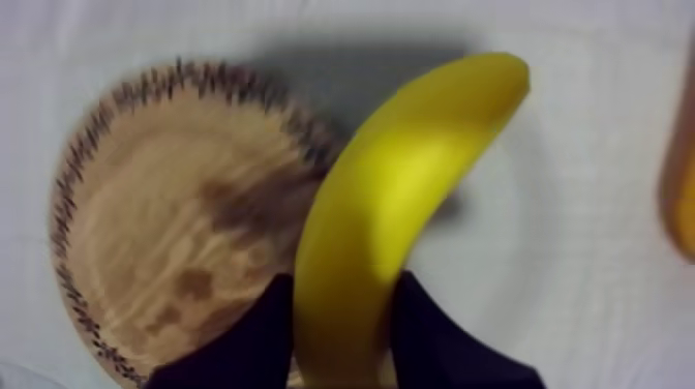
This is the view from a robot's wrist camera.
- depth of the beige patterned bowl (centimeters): 27.9
